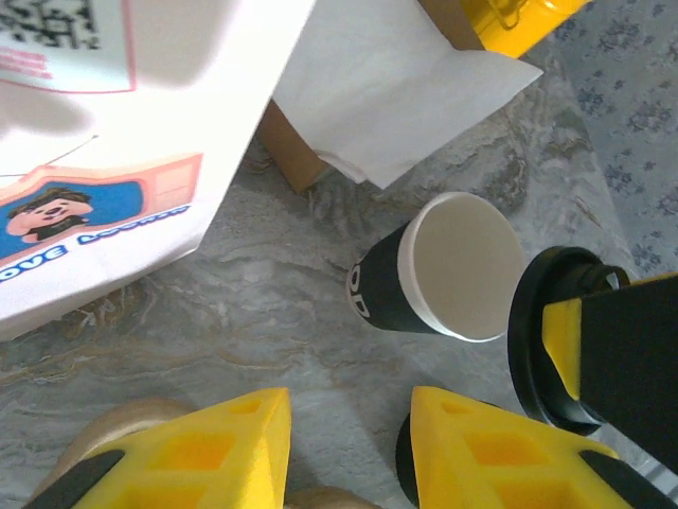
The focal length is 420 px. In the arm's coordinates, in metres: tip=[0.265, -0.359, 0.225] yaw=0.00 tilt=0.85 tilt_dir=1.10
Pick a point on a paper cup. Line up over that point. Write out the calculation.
Paper cup: at (413, 297)
Spot straight below the gripper: (207, 388)
Error right in the picture ≈ 0.090 m
Error up in the picture ≈ 0.050 m
Picture right, in the arm's axes = (cos(yaw), sin(yaw)) = (cos(0.00), sin(0.00)) = (1.000, 0.000)
Picture up, in the arm's axes = (-sin(yaw), cos(yaw)) = (0.000, 1.000)
Move = error right · picture right + error up · picture up = 0.090 · (1.000, 0.000) + 0.050 · (0.000, 1.000) = (0.090, 0.050) m
Goal = tip + move = (0.265, -0.359) + (0.090, 0.050) = (0.355, -0.309) m
Length of the move = √(0.090² + 0.050²) = 0.103 m
Already lined up (within 0.02 m)? 0.103 ≥ 0.02, so no
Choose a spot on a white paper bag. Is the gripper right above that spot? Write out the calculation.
White paper bag: at (132, 101)
Spot straight below the gripper: (207, 388)
Error right in the picture ≈ -0.052 m
Error up in the picture ≈ 0.062 m
Picture right, in the arm's axes = (cos(yaw), sin(yaw)) = (cos(0.00), sin(0.00)) = (1.000, 0.000)
Picture up, in the arm's axes = (-sin(yaw), cos(yaw)) = (0.000, 1.000)
Move = error right · picture right + error up · picture up = -0.052 · (1.000, 0.000) + 0.062 · (0.000, 1.000) = (-0.052, 0.062) m
Goal = tip + move = (0.265, -0.359) + (-0.052, 0.062) = (0.213, -0.297) m
Length of the move = √((-0.052)² + 0.062²) = 0.081 m
Lined up (within 0.02 m)? 0.081 ≥ 0.02, so no
